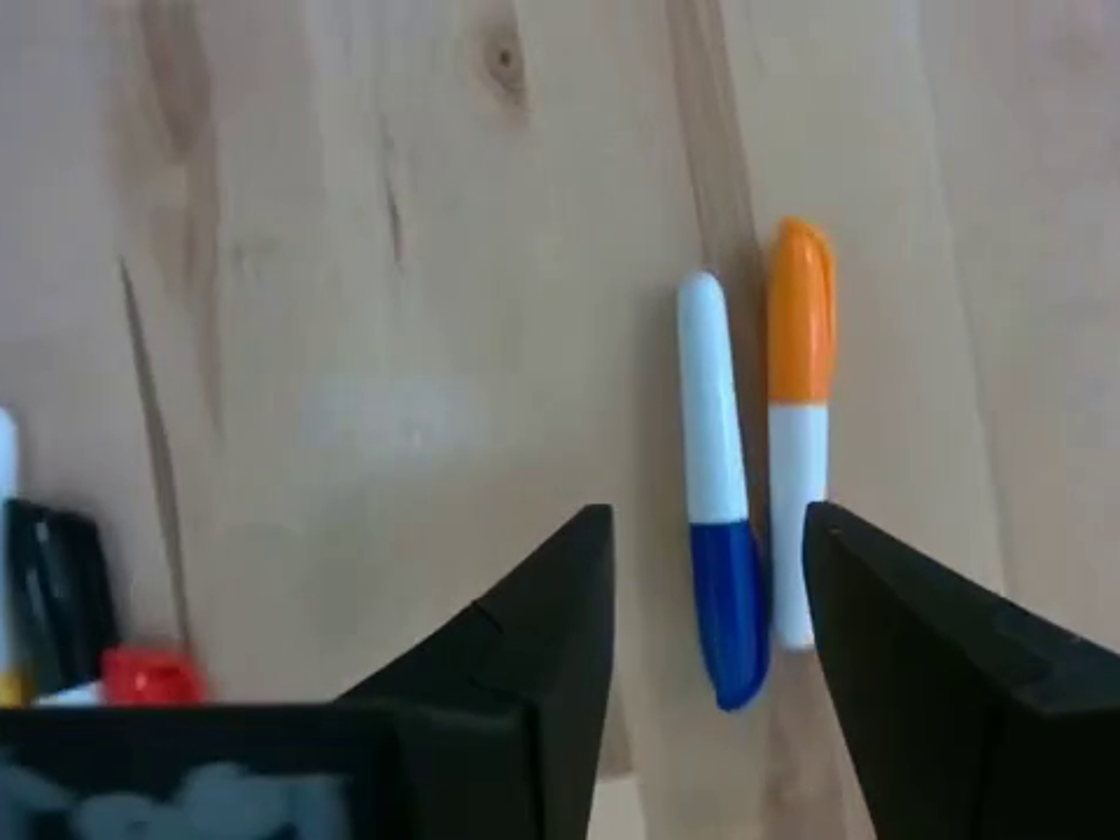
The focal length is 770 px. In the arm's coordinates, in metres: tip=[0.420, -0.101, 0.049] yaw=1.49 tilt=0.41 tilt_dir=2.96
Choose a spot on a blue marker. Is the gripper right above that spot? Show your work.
Blue marker: pixel (712, 549)
Spot straight below the gripper: (692, 521)
Gap right in the picture ≈ 0.004 m
Gap up in the picture ≈ -0.006 m
Picture right, in the arm's axes = (cos(yaw), sin(yaw)) = (cos(1.49), sin(1.49)) = (0.081, 0.997)
Picture up, in the arm's axes = (-sin(yaw), cos(yaw)) = (-0.997, 0.081)
Move = gap right × picture right + gap up × picture up = 0.004 × (0.081, 0.997) + (-0.006) × (-0.997, 0.081) = (0.006, 0.004) m
New position = tip + move = (0.420, -0.101) + (0.006, 0.004) = (0.426, -0.097) m
Distance to move = √(0.006² + 0.004²) = 0.007 m
Lined up (within 0.02 m)? 0.007 < 0.02, so yes
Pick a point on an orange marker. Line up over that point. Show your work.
Orange marker: pixel (796, 409)
Spot straight below the gripper: (692, 521)
Gap right in the picture ≈ 0.021 m
Gap up in the picture ≈ 0.023 m
Picture right, in the arm's axes = (cos(yaw), sin(yaw)) = (cos(1.49), sin(1.49)) = (0.081, 0.997)
Picture up, in the arm's axes = (-sin(yaw), cos(yaw)) = (-0.997, 0.081)
Move = gap right × picture right + gap up × picture up = 0.021 × (0.081, 0.997) + 0.023 × (-0.997, 0.081) = (-0.021, 0.023) m
New position = tip + move = (0.420, -0.101) + (-0.021, 0.023) = (0.399, -0.078) m
Distance to move = √((-0.021)² + 0.023²) = 0.031 m
Lined up before the move (within 0.02 m)? 0.031 ≥ 0.02, so no
